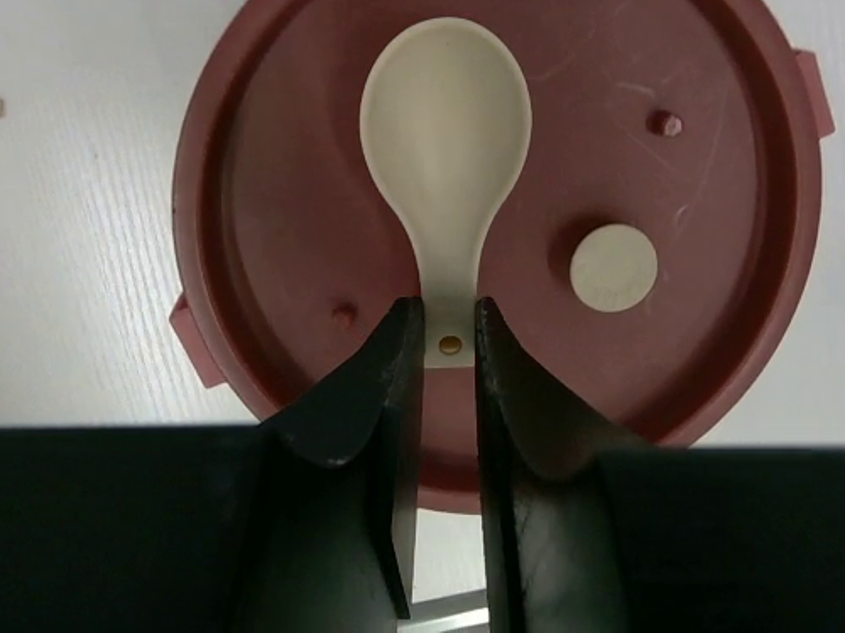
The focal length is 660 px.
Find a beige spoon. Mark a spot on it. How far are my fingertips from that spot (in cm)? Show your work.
Where the fingertips would meet: at (445, 314), depth ~ 14.9 cm
Beige spoon: at (445, 100), depth ~ 13.0 cm
Forward = object depth - fingertip depth = 13.0 - 14.9 = -1.9 cm
Right of the fingertips ~ 0.0 cm
Down from the fingertips ~ -4.4 cm
Straight-line distance = sqrt(forward**2 + right**2 + down**2) = sqrt((-1.9)**2 + 0.0**2 + (-4.4)**2) = 4.8 cm
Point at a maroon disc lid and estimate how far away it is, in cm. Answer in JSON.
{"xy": [675, 122], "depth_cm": 14.8}
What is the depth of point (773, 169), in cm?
15.4
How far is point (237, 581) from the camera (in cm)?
3.5
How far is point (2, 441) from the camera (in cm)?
3.4
